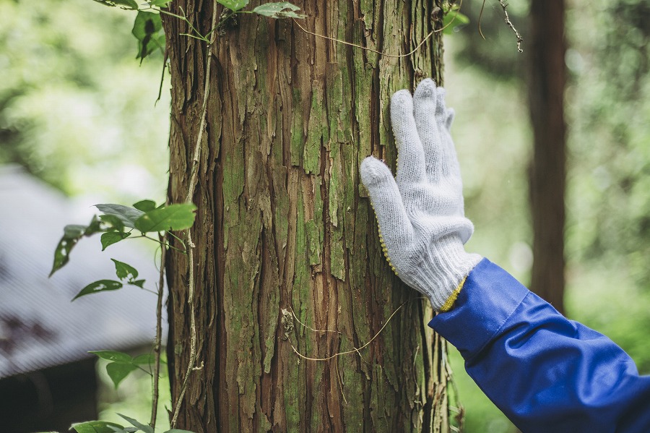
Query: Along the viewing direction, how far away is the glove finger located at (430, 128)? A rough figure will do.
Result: The z-distance from the camera to the glove finger located at (430, 128) is 542 millimetres.
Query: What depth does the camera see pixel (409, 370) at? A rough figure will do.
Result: Pixel (409, 370) lies at roughly 551 millimetres from the camera.
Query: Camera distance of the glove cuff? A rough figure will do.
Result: The distance between the lens and the glove cuff is 519 millimetres.
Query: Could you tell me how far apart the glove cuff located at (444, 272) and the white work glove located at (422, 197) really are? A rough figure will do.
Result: The segment joining the glove cuff located at (444, 272) and the white work glove located at (422, 197) has a length of 69 millimetres.
